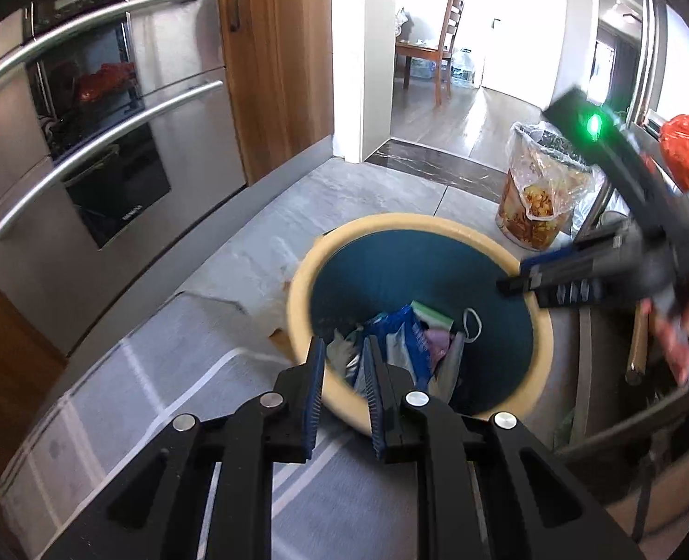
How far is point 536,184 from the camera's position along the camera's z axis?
54.2 centimetres

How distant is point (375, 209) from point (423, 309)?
445 millimetres

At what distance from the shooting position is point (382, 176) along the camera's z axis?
2.974 ft

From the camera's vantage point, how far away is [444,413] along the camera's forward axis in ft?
0.228

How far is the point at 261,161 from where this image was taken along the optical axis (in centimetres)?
68.5

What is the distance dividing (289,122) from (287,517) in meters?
0.835

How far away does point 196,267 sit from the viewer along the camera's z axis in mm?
632

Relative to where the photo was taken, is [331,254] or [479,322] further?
[479,322]

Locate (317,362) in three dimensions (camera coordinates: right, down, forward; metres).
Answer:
(-0.010, 0.029, 0.100)

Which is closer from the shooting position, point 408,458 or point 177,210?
point 408,458

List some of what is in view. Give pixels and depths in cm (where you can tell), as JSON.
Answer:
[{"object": "stainless oven", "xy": [114, 158], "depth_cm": 33.1}, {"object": "green box", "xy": [431, 314], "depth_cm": 40.1}, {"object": "clear liner", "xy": [536, 196]}]

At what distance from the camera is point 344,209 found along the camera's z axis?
78.2 centimetres

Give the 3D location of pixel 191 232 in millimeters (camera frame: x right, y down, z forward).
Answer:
(-347, -107, 579)

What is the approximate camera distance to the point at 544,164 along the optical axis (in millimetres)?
486

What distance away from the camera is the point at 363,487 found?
17.6 cm

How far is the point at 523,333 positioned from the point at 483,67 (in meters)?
3.434

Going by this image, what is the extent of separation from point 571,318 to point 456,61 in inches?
113.07
